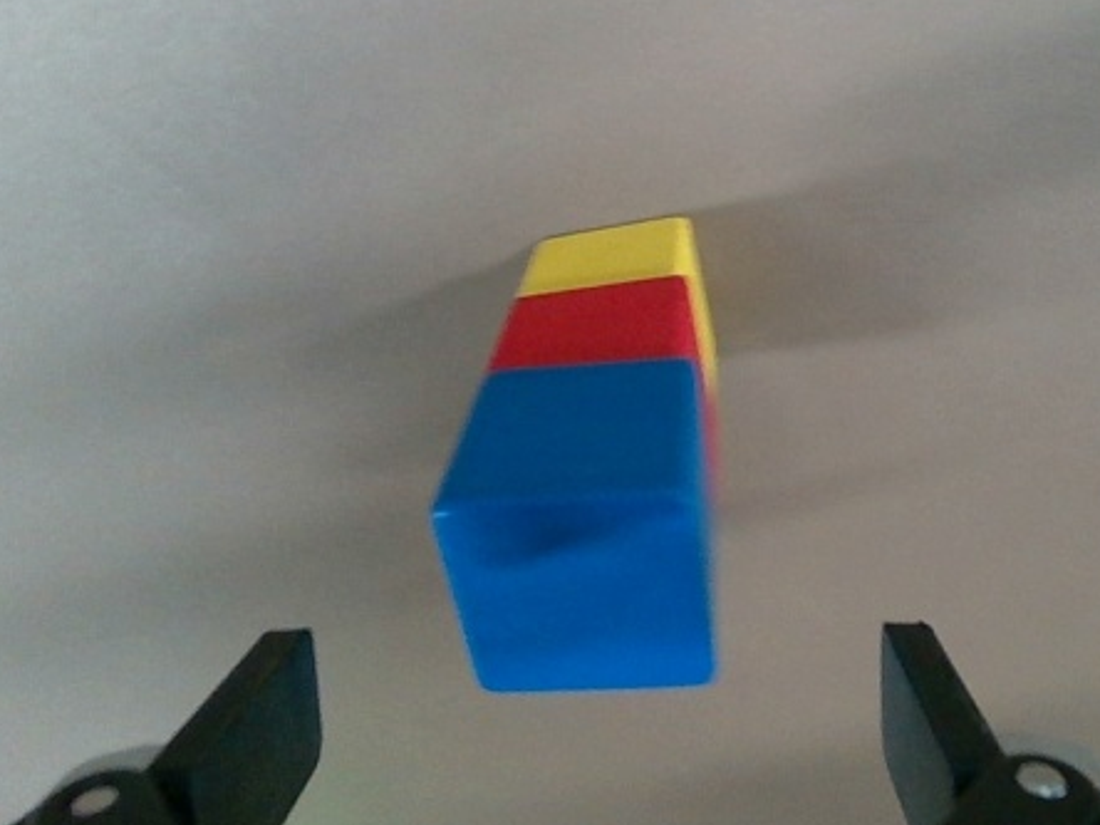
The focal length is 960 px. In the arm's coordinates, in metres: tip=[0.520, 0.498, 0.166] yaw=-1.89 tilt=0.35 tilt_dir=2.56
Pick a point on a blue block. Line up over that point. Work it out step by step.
Blue block: at (571, 499)
Going straight down, the gripper lands at: (611, 577)
Gap right in the picture ≈ -0.007 m
Gap up in the picture ≈ 0.016 m
Picture right, in the arm's axes = (cos(yaw), sin(yaw)) = (cos(-1.89), sin(-1.89)) = (-0.314, -0.949)
Picture up, in the arm's axes = (-sin(yaw), cos(yaw)) = (0.949, -0.314)
Move = gap right × picture right + gap up × picture up = -0.007 × (-0.314, -0.949) + 0.016 × (0.949, -0.314) = (0.017, 0.002) m
New position = tip + move = (0.520, 0.498) + (0.017, 0.002) = (0.537, 0.500) m
Length of the move = √(0.017² + 0.002²) = 0.017 m
Lined up to begin with (within 0.02 m)? 0.017 < 0.02, so yes
